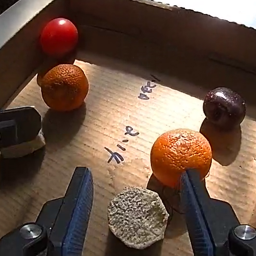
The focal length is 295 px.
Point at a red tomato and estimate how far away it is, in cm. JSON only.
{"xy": [58, 36], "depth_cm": 22.3}
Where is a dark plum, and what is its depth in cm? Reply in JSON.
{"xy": [224, 107], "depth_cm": 16.8}
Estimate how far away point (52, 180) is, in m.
0.173
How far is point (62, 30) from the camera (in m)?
0.224
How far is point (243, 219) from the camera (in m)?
0.146
